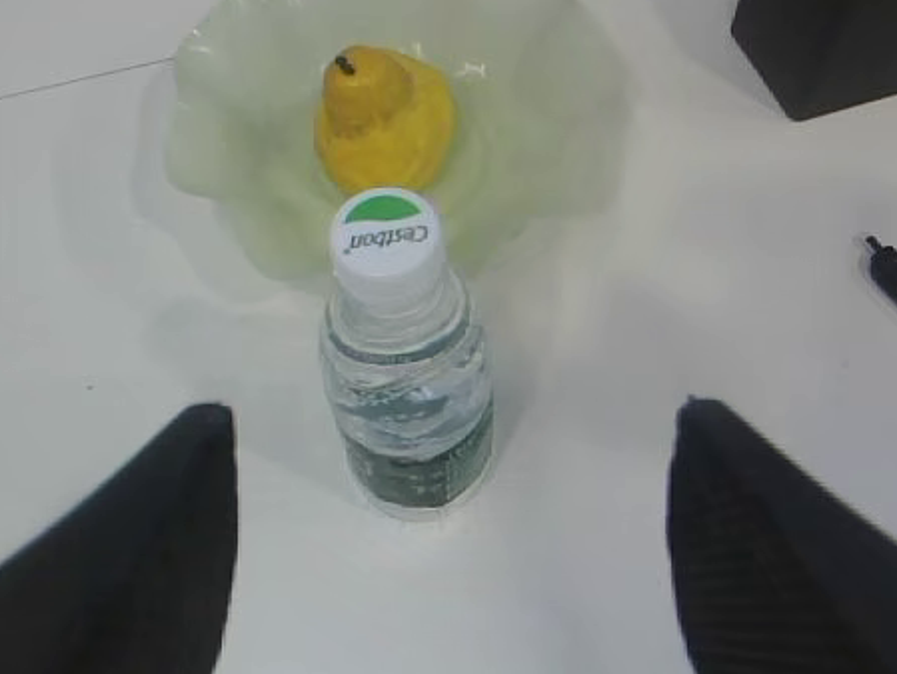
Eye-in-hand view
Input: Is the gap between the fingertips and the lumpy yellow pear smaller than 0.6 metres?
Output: Yes
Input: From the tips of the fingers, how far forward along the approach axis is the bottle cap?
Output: 0.148 metres in the pointing direction.
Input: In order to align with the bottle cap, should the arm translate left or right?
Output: Left, no doubt.
